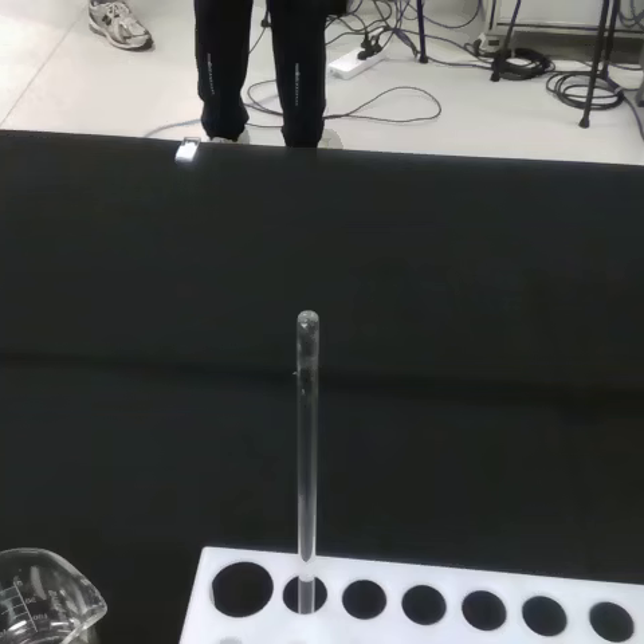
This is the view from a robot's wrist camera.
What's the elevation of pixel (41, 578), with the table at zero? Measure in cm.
~7.9 cm.
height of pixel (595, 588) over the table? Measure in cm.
~8.6 cm.
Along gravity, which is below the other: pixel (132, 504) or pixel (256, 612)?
Pixel (132, 504).
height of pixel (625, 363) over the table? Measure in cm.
~0.0 cm.
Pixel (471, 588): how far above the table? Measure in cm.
~8.6 cm.
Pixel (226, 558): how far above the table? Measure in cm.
~8.7 cm.
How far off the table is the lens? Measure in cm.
~44.7 cm.
